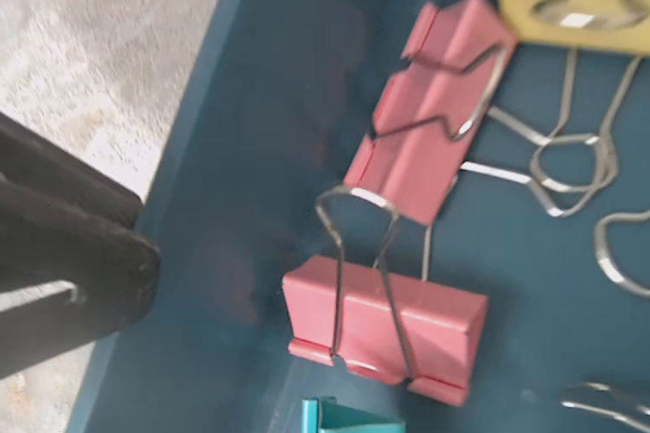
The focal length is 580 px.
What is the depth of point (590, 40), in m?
0.138
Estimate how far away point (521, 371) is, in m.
0.147
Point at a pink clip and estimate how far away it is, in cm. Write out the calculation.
Location: (434, 100)
Edges: (388, 81), (480, 122)
Size in the image = sqrt((480 - 388)^2 + (122 - 81)^2) = 101 px
Physical size ≈ 2.6 cm
Depth = focal length * physical size / size in the image = 580 * 2.6 / 101 = 14.9 cm
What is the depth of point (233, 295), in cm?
15.1
